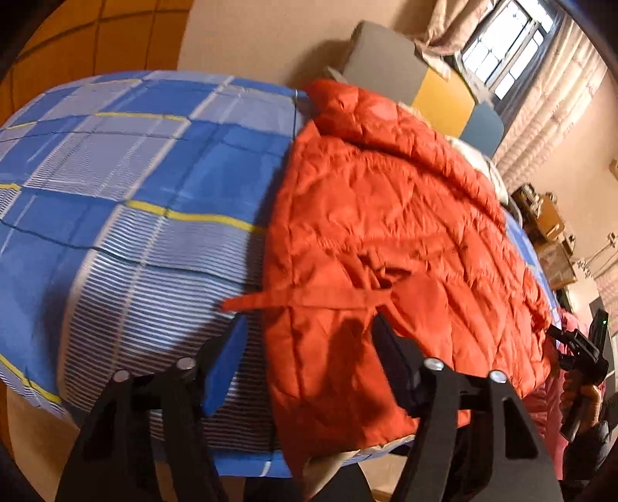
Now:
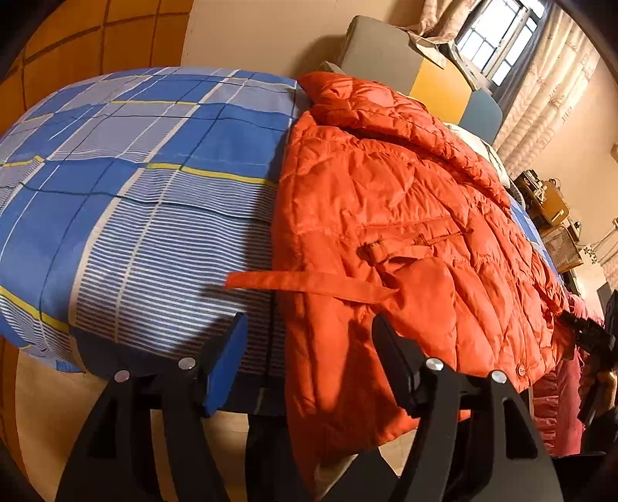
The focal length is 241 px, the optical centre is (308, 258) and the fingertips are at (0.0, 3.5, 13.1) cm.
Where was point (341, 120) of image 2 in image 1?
[345, 132]
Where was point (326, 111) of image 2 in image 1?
[331, 122]
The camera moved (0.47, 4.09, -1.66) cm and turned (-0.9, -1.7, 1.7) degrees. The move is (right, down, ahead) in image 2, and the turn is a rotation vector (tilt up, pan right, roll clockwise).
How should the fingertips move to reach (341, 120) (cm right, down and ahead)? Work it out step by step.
Match in image 1: (345, 132)
Lens distortion: too large to triangulate
Estimated depth ≈ 24.9 cm
Right of the camera ≈ 3.9 cm
Down from the camera ≈ -16.3 cm
Offset = (right, down, depth) - fingertips = (3.9, -16.3, 24.9) - (0.0, 3.5, 13.1) = (3.9, -19.8, 11.8) cm
Between the fingers? no
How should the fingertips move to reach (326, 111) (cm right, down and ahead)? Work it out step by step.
Match in image 1: (331, 122)
Lens distortion: too large to triangulate
Estimated depth ≈ 25.7 cm
Right of the camera ≈ 2.2 cm
Down from the camera ≈ -18.3 cm
Offset = (right, down, depth) - fingertips = (2.2, -18.3, 25.7) - (0.0, 3.5, 13.1) = (2.2, -21.8, 12.6) cm
Between the fingers? no
